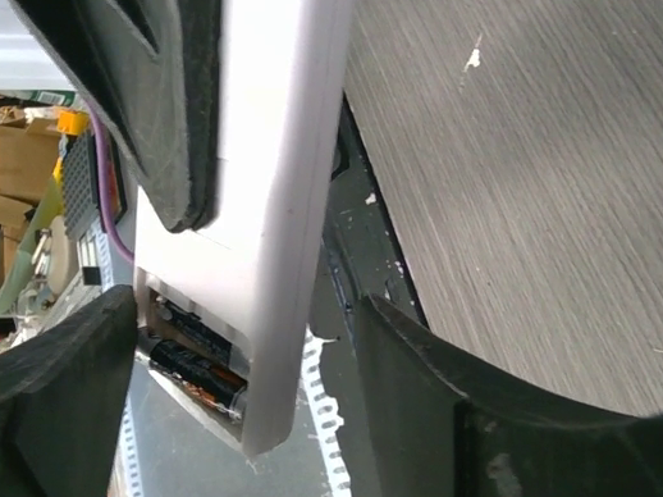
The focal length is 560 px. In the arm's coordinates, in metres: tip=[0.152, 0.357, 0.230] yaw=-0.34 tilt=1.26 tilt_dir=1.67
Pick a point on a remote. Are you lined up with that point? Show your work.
Remote: pixel (275, 178)
Spot straight below the gripper: (246, 293)
Offset right in the picture ~ 0.043 m
Offset up in the picture ~ 0.019 m
Picture right, in the arm's axes = (cos(yaw), sin(yaw)) = (cos(-0.34), sin(-0.34)) = (0.943, -0.333)
Picture up, in the arm's axes = (-sin(yaw), cos(yaw)) = (0.333, 0.943)
Move = offset right * picture right + offset up * picture up = 0.043 * (0.943, -0.333) + 0.019 * (0.333, 0.943) = (0.047, 0.004) m
Target = tip + move = (0.152, 0.357) + (0.047, 0.004) = (0.199, 0.361) m
Distance to move = sqrt(0.047**2 + 0.004**2) = 0.047 m
Lined up (within 0.02 m)? 0.047 >= 0.02, so no
